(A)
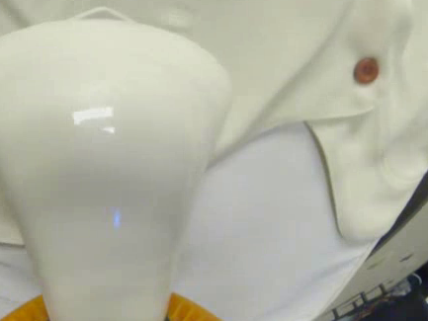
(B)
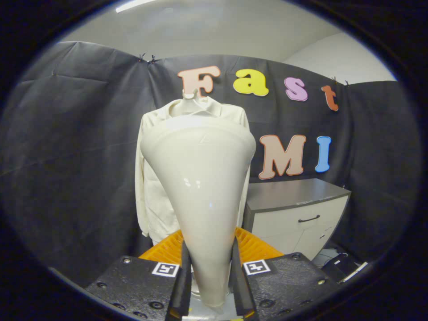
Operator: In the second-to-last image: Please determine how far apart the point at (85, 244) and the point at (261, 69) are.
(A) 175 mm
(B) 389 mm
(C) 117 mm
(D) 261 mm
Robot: C
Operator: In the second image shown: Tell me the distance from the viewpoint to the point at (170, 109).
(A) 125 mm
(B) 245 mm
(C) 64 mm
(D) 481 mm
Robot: D
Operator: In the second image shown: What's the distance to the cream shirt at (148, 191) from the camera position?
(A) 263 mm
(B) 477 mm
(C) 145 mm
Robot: B
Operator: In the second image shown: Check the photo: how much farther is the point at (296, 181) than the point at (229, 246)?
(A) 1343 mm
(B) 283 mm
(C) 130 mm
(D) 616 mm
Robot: D
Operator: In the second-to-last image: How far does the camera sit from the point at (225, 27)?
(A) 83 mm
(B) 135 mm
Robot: B
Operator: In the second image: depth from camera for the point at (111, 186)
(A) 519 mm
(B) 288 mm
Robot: A
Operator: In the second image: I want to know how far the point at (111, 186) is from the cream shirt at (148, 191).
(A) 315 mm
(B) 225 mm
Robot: B
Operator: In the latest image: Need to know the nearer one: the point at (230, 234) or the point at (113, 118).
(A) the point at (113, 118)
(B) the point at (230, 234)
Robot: B
